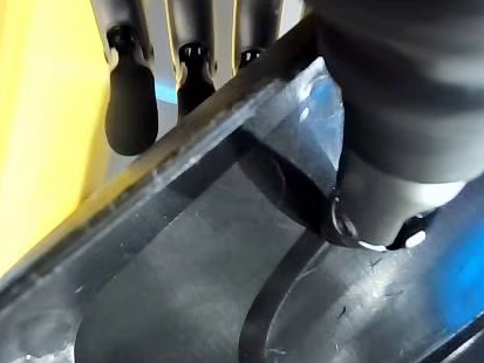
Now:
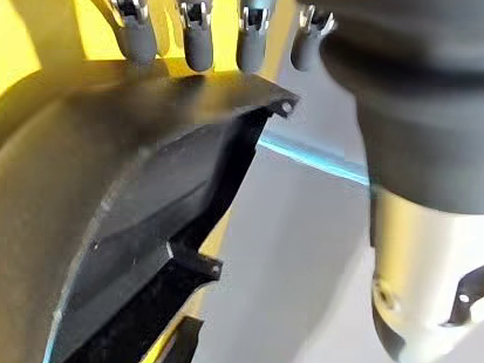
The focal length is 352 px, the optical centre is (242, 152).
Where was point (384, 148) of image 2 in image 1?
on the gripper
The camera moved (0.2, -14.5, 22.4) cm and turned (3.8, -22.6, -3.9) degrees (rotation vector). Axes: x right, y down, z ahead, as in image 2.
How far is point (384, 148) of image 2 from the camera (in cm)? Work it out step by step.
Same point in image 1: it moves with the camera, so can't triangulate
Depth by eye ≈ 7.5 cm
